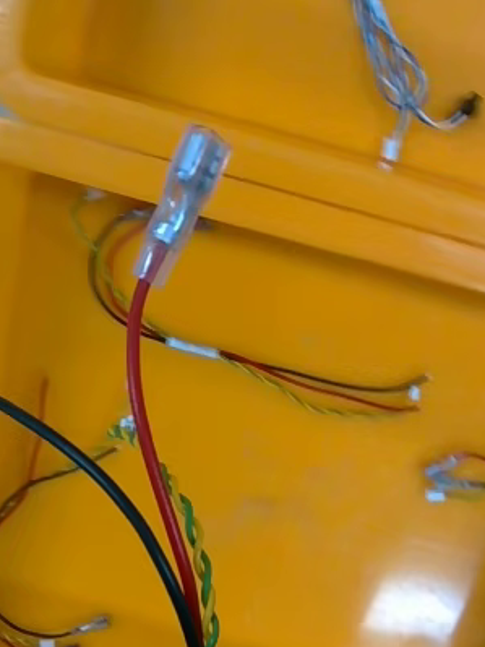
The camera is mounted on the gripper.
- Which is nearer to the camera, would you say: the surface at x=117, y=44 or the surface at x=430, y=435?
- The surface at x=117, y=44
- Is the surface at x=422, y=430 or is the surface at x=388, y=206 the farther one from the camera?
- The surface at x=422, y=430
- What is the distance between the camera and the surface at x=18, y=378? Use centimetres. No need to be exact. Say it as you would aloud.
- Thirty-one centimetres
- What's the depth to the surface at x=232, y=119? Use centimetres. No need to be exact. Say it as you would aloud.
- Twenty-eight centimetres
- Camera distance of the surface at x=326, y=471? Use centimetres. No need to be exact. Say it as you would aloud.
- Thirty-two centimetres
